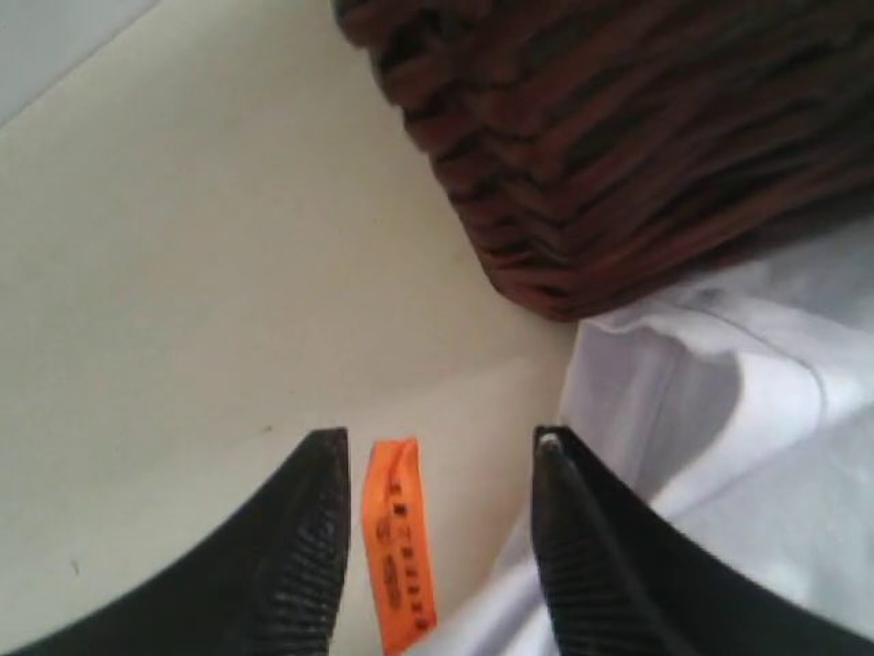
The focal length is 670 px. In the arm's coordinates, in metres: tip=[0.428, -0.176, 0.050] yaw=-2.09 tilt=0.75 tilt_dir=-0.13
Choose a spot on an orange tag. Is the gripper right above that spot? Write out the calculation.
Orange tag: at (399, 545)
Spot straight below the gripper: (530, 495)
Gap right in the picture ≈ -0.019 m
Gap up in the picture ≈ -0.012 m
Picture right, in the arm's axes = (cos(yaw), sin(yaw)) = (cos(-2.09), sin(-2.09)) = (-0.496, -0.868)
Picture up, in the arm's axes = (-sin(yaw), cos(yaw)) = (0.868, -0.496)
Move = gap right × picture right + gap up × picture up = -0.019 × (-0.496, -0.868) + (-0.012) × (0.868, -0.496) = (-0.001, 0.022) m
Goal = tip + move = (0.428, -0.176) + (-0.001, 0.022) = (0.427, -0.154) m
Length of the move = √((-0.001)² + 0.022²) = 0.022 m
Lined up (within 0.02 m)? 0.022 ≥ 0.02, so no
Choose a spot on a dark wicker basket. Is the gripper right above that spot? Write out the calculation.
Dark wicker basket: at (620, 146)
Spot straight below the gripper: (530, 495)
Gap right in the picture ≈ 0.035 m
Gap up in the picture ≈ 0.055 m
Picture right, in the arm's axes = (cos(yaw), sin(yaw)) = (cos(-2.09), sin(-2.09)) = (-0.496, -0.868)
Picture up, in the arm's axes = (-sin(yaw), cos(yaw)) = (0.868, -0.496)
Move = gap right × picture right + gap up × picture up = 0.035 × (-0.496, -0.868) + 0.055 × (0.868, -0.496) = (0.030, -0.058) m
Goal = tip + move = (0.428, -0.176) + (0.030, -0.058) = (0.458, -0.234) m
Length of the move = √(0.030² + (-0.058)²) = 0.065 m
Lined up (within 0.02 m)? 0.065 ≥ 0.02, so no
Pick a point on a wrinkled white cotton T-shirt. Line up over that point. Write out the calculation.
Wrinkled white cotton T-shirt: at (732, 369)
Spot straight below the gripper: (530, 495)
Gap right in the picture ≈ 0.052 m
Gap up in the picture ≈ 0.023 m
Picture right, in the arm's axes = (cos(yaw), sin(yaw)) = (cos(-2.09), sin(-2.09)) = (-0.496, -0.868)
Picture up, in the arm's axes = (-sin(yaw), cos(yaw)) = (0.868, -0.496)
Move = gap right × picture right + gap up × picture up = 0.052 × (-0.496, -0.868) + 0.023 × (0.868, -0.496) = (-0.006, -0.057) m
Goal = tip + move = (0.428, -0.176) + (-0.006, -0.057) = (0.422, -0.233) m
Length of the move = √((-0.006)² + (-0.057)²) = 0.057 m
Lined up to begin with (within 0.02 m)? 0.057 ≥ 0.02, so no
